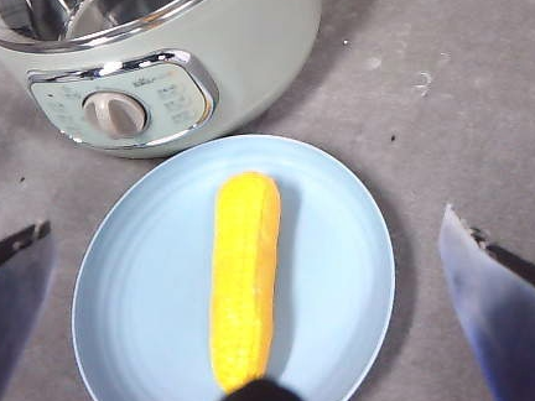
**Question:** Across, is the corn bigger than 2 centimeters?
[A] Yes
[B] No
**Answer:** A

**Question:** Compute the depth of the corn in camera coordinates.
[A] 16.0 centimeters
[B] 34.2 centimeters
[C] 72.7 centimeters
[D] 154.9 centimeters
**Answer:** B

**Question:** What distance is there between the plate at <145, 277> and the corn at <249, 203>?
[A] 16.2 centimeters
[B] 28.3 centimeters
[C] 9.2 centimeters
[D] 49.7 centimeters
**Answer:** C

